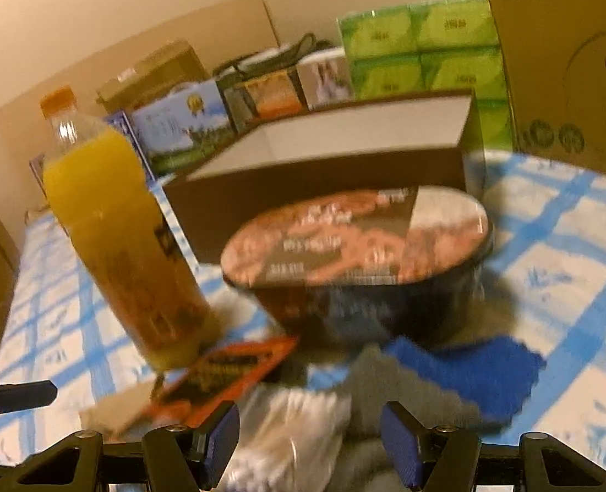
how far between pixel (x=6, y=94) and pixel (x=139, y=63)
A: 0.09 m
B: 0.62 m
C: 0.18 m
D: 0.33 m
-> B: 0.62 m
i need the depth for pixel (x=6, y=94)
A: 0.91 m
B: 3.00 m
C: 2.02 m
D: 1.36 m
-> D: 1.36 m
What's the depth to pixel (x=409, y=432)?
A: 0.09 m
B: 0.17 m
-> A: 0.09 m
